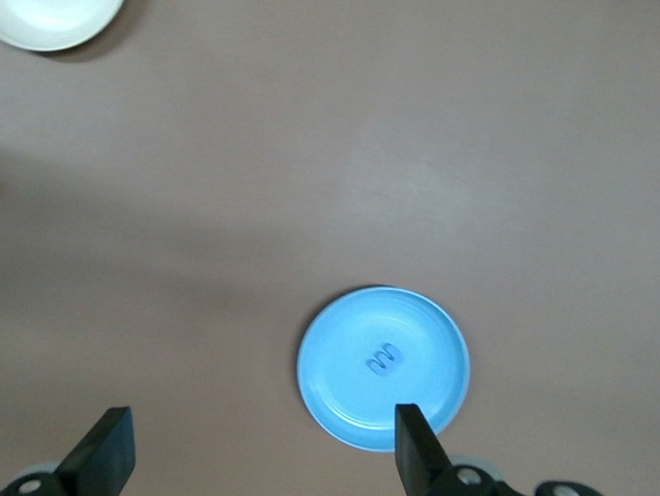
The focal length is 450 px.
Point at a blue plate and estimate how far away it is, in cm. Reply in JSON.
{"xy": [382, 348], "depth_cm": 53.1}
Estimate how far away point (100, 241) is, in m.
0.537
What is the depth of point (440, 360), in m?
0.526
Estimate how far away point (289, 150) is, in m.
0.519
